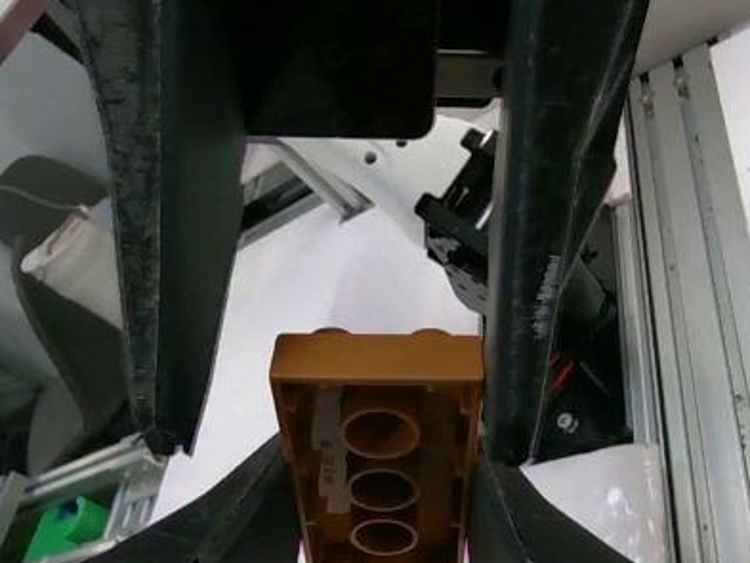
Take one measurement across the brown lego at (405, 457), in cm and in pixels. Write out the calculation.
Actual size ~ 3.1 cm
Edge pixels: (287, 457), (474, 457)
Apparent size = 474 - 287 = 187 px
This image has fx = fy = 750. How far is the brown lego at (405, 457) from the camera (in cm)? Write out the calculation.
Depth = focal length * actual size / apparent size = 750 * 3.1 / 187 = 12.4 cm
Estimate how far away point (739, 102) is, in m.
0.534
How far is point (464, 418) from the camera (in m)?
0.119
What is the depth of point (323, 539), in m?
0.144
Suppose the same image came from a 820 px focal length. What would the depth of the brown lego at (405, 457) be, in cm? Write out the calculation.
Depth = focal length * actual size / apparent size = 820 * 3.1 / 187 = 13.6 cm
